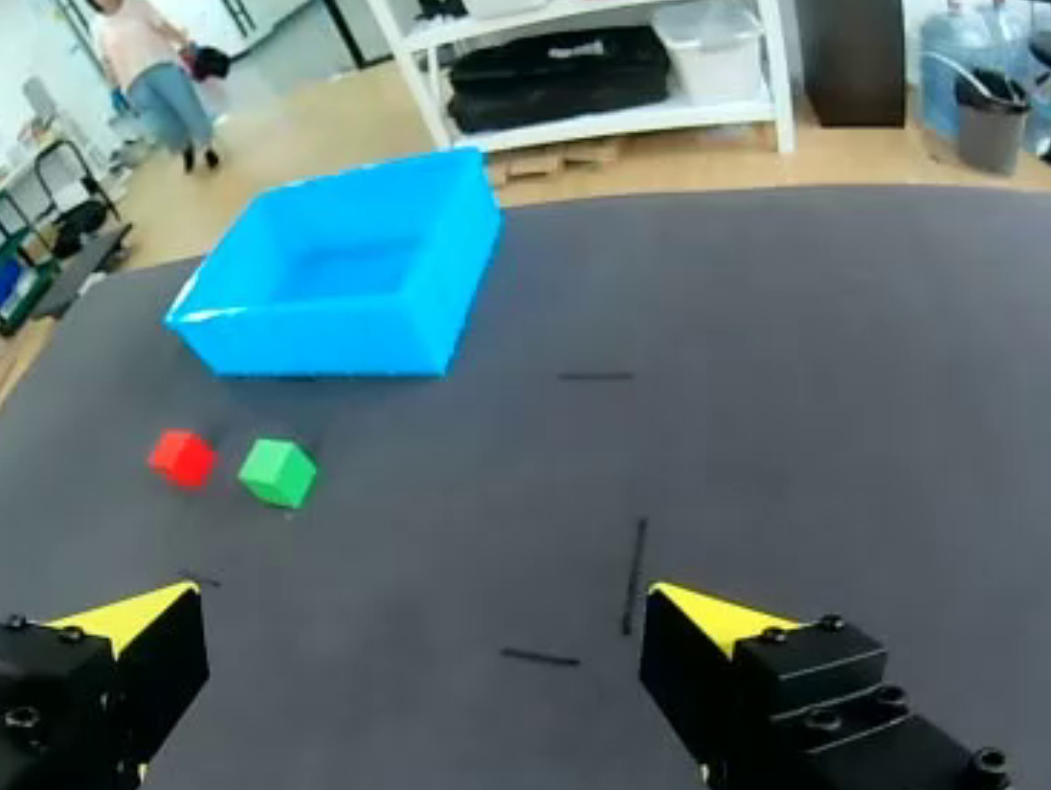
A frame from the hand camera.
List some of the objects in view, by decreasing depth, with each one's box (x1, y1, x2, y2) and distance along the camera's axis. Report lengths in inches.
1. black case: [448, 26, 669, 132]; 67.6 in
2. white storage shelf: [459, 89, 775, 152]; 62.6 in
3. clear plastic storage box: [652, 0, 764, 103]; 55.2 in
4. blue plastic bin: [164, 149, 500, 376]; 19.9 in
5. red cube: [149, 431, 218, 488]; 15.8 in
6. green cube: [238, 440, 316, 508]; 13.8 in

